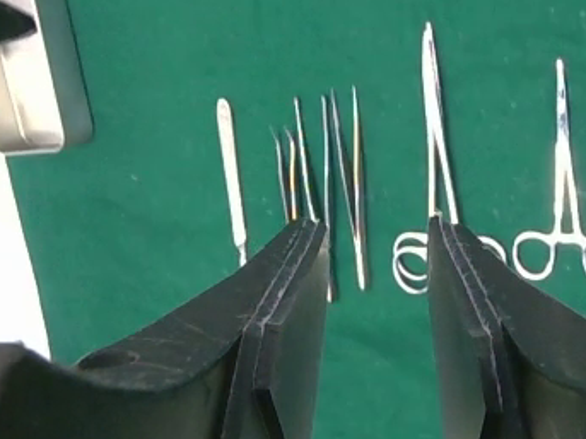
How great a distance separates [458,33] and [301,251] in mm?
277

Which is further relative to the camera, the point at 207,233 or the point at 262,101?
the point at 207,233

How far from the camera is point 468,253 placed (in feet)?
0.378

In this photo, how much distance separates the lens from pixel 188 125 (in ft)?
1.599

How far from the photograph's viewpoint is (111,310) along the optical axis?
0.596 metres

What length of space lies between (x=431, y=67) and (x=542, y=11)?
7.0cm

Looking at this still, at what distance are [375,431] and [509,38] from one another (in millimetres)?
286

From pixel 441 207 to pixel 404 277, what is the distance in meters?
0.056

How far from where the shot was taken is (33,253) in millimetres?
632

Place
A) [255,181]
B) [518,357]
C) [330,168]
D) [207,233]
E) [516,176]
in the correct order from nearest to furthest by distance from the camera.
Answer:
[518,357] < [516,176] < [330,168] < [255,181] < [207,233]

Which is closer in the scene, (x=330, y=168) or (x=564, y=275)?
(x=564, y=275)

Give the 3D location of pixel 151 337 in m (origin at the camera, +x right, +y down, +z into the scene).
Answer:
(-0.017, 0.014, 0.086)

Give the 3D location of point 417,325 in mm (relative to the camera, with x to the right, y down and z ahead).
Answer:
(81, 67, 436)

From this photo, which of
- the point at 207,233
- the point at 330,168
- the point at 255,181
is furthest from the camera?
the point at 207,233

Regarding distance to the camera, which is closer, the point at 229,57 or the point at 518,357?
the point at 518,357

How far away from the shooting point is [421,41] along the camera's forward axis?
0.374 metres

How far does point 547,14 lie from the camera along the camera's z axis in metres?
0.331

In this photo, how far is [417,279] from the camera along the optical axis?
0.423 metres

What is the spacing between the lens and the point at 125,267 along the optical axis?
570 millimetres

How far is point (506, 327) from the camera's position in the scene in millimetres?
83

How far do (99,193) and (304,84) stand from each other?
219 millimetres

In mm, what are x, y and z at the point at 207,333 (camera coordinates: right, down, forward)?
(-10, 14, 86)

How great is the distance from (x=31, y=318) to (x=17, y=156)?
158 millimetres
